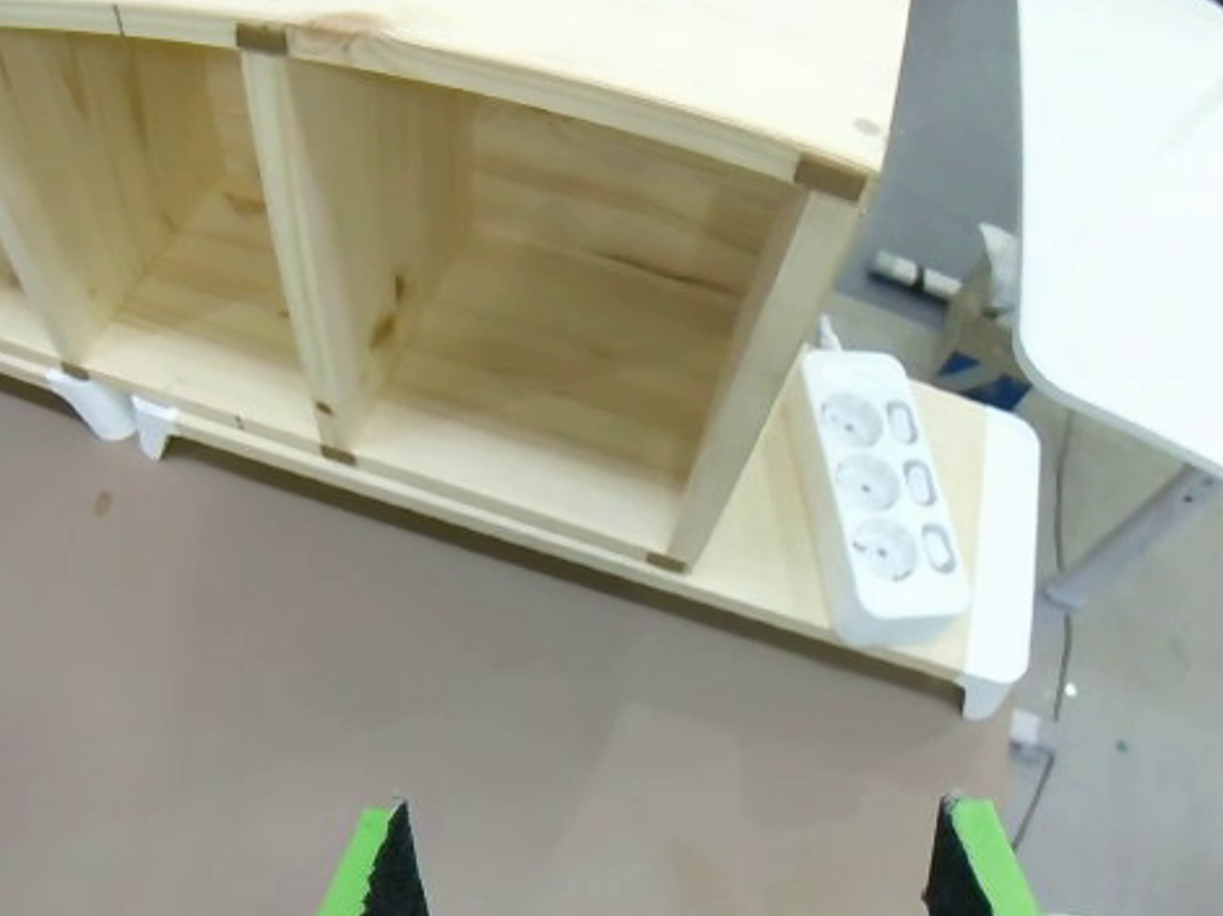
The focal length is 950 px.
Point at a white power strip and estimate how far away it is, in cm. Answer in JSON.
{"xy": [891, 560], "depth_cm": 49.7}
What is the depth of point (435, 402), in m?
0.514
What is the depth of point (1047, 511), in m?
1.841
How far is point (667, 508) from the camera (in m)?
0.509
